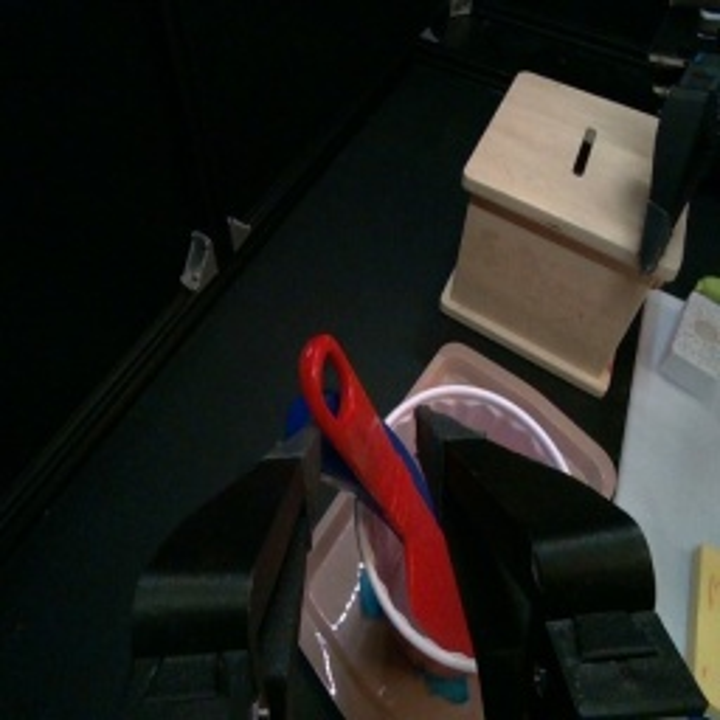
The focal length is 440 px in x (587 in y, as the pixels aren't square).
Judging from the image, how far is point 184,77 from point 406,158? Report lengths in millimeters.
Looks like 270 millimeters.
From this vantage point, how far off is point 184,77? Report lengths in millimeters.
305 millimeters, roughly.
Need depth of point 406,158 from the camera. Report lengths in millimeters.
508 millimeters, roughly.
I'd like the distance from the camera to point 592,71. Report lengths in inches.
Around 24.2 inches.
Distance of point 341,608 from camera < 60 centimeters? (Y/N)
Y.
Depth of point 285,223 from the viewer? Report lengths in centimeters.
45.0 centimeters or so.
